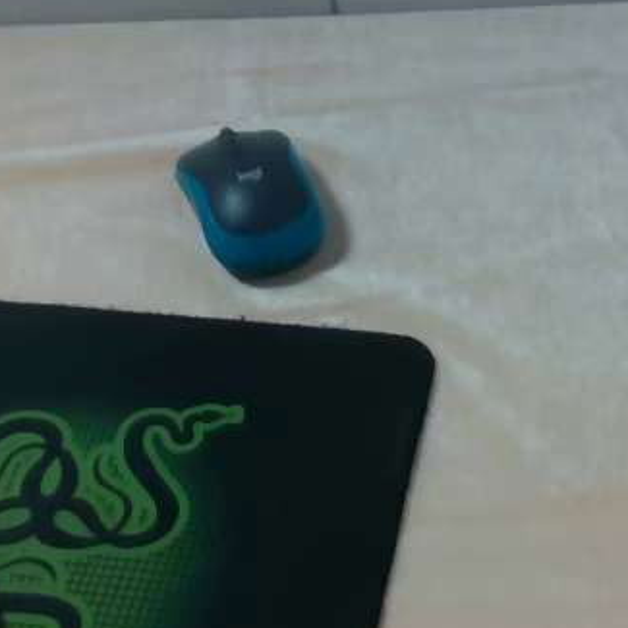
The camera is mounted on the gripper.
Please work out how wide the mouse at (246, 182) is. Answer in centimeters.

5.4

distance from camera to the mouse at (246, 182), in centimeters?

51.1

